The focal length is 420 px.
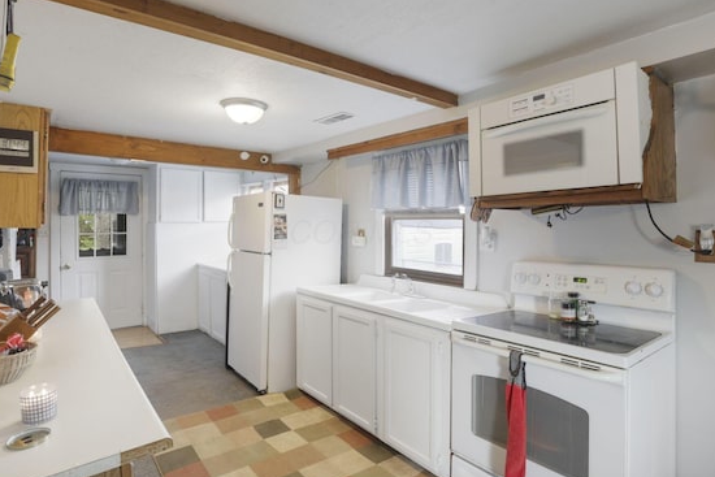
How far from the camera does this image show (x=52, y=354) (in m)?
1.64

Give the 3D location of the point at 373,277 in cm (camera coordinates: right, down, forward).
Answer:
(13, 32, 346)

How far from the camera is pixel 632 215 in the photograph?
1967 millimetres

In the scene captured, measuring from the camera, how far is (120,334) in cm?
511

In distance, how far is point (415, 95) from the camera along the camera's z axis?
231 cm

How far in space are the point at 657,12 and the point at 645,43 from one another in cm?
22

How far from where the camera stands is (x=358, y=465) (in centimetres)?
239

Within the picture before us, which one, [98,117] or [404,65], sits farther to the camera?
[98,117]

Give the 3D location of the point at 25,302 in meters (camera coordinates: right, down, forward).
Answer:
(-1.93, 0.37, 2.41)

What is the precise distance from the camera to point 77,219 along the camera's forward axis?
5156 mm

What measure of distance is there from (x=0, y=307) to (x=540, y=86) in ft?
9.56

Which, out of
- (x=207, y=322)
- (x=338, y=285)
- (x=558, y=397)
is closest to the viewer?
(x=558, y=397)

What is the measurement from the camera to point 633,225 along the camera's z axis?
197 centimetres

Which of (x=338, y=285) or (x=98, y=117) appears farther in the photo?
(x=338, y=285)

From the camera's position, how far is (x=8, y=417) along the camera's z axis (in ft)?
3.65

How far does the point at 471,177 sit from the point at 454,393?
108cm

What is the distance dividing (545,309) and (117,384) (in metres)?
1.99

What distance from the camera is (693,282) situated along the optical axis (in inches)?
71.1

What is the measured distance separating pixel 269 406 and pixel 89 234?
3.69 metres

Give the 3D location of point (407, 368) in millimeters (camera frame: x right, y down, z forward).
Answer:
(281, 733, 2389)

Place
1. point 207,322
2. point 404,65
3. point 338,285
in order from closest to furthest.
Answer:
1. point 404,65
2. point 338,285
3. point 207,322

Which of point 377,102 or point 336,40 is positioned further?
point 377,102

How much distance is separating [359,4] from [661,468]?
2175 millimetres
